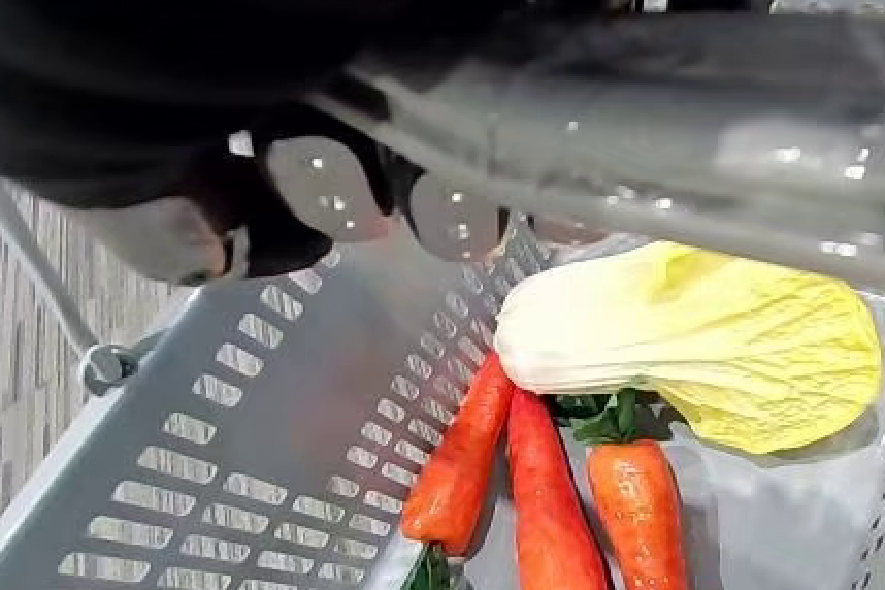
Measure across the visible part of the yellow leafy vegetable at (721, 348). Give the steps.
Physical size ~ 17.0 cm
Edges: (505, 299), (877, 385)
Size in pixels = sqrt((877 - 505)**2 + (385 - 299)**2) = 382 px
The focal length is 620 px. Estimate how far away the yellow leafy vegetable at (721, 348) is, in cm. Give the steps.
Distance from the camera = focal length * physical size / size in pixels = 620 * 17.0 / 382 = 27.6 cm
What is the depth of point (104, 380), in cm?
21.9
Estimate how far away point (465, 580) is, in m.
0.33
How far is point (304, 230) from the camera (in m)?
0.10
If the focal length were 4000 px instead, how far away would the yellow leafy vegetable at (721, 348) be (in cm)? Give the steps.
Distance from the camera = focal length * physical size / size in pixels = 4000 * 17.0 / 382 = 178.0 cm
